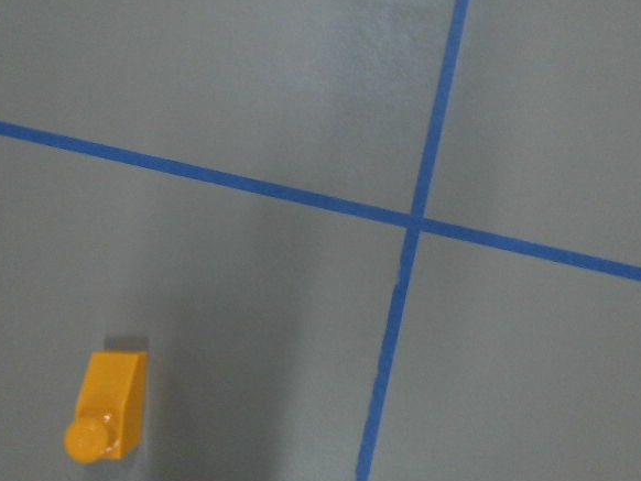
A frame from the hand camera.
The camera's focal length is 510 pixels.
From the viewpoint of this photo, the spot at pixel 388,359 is 0.359 m away.
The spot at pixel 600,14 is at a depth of 0.382 m.
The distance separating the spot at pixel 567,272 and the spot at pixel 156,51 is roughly 0.341 m.
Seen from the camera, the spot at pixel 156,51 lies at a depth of 0.379 m.
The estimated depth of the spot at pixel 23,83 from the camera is 0.377 m.
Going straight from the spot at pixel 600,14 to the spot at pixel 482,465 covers 0.342 m.
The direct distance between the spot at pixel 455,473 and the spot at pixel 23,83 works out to 0.419 m.
